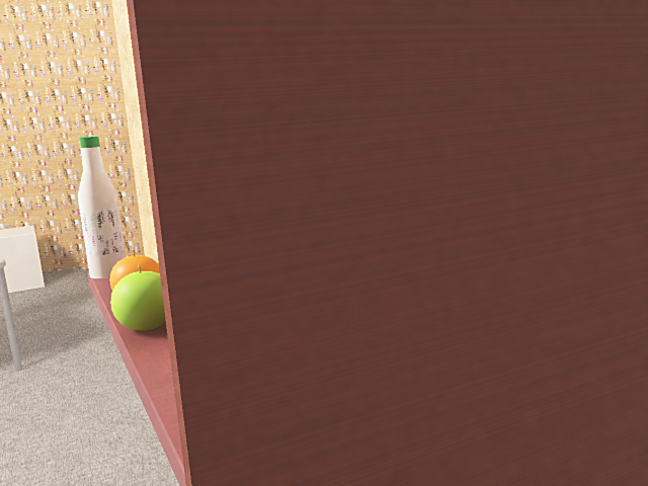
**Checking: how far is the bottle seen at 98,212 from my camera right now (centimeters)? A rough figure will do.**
101

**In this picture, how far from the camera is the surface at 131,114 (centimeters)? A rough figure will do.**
89

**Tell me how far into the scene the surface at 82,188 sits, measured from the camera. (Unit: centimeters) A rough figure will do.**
100

